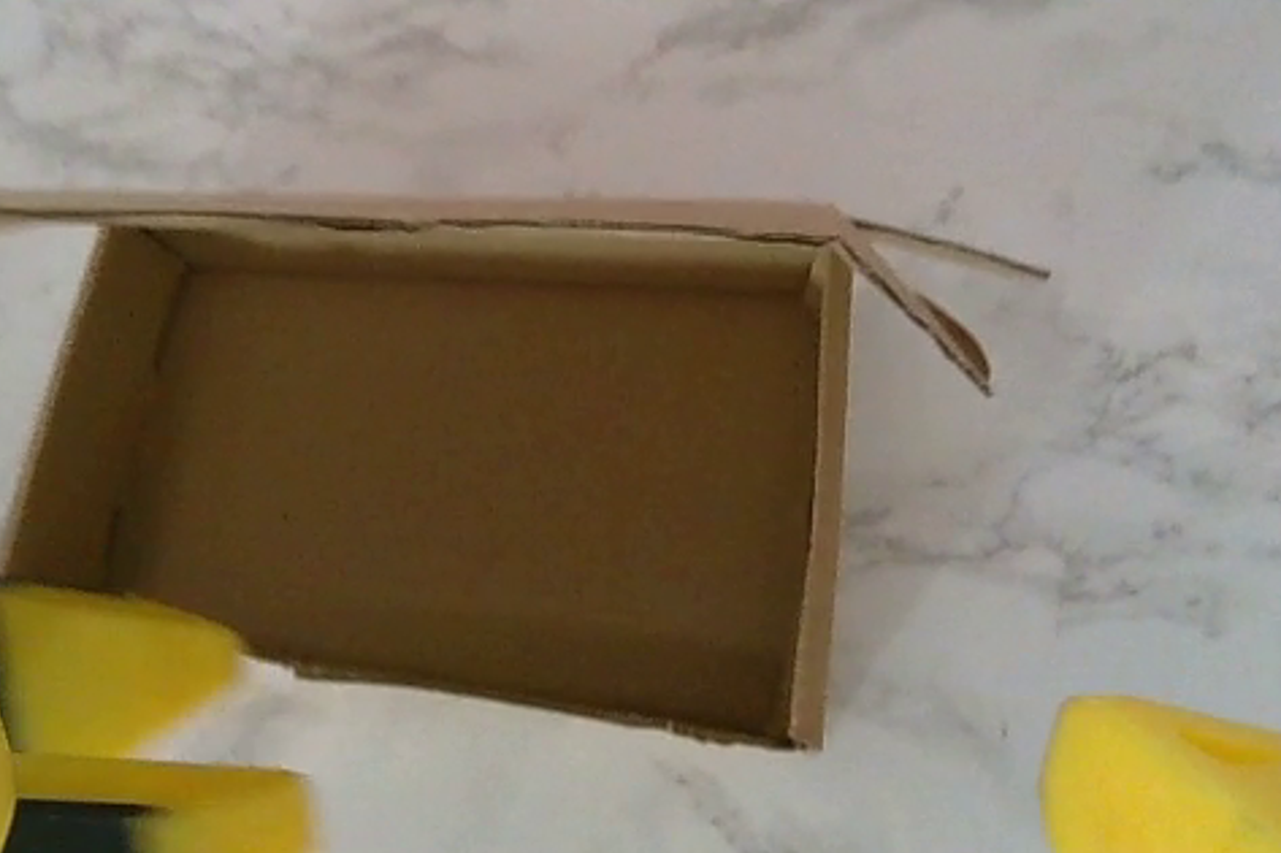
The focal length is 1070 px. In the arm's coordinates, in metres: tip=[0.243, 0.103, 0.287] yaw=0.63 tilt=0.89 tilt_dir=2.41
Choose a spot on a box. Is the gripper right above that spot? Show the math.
Box: pixel (510, 450)
Spot straight below the gripper: (744, 810)
Error right in the image ≈ -0.075 m
Error up in the image ≈ 0.123 m
Image right, in the arm's axes = (cos(yaw), sin(yaw)) = (cos(0.63), sin(0.63)) = (0.808, 0.589)
Image up, in the arm's axes = (-sin(yaw), cos(yaw)) = (-0.589, 0.808)
Move = error right × image right + error up × image up = -0.075 × (0.808, 0.589) + 0.123 × (-0.589, 0.808) = (-0.133, 0.055) m
New position = tip + move = (0.243, 0.103) + (-0.133, 0.055) = (0.110, 0.158) m
Length of the move = √((-0.133)² + 0.055²) = 0.144 m
Lined up (within 0.02 m)? 0.144 ≥ 0.02, so no
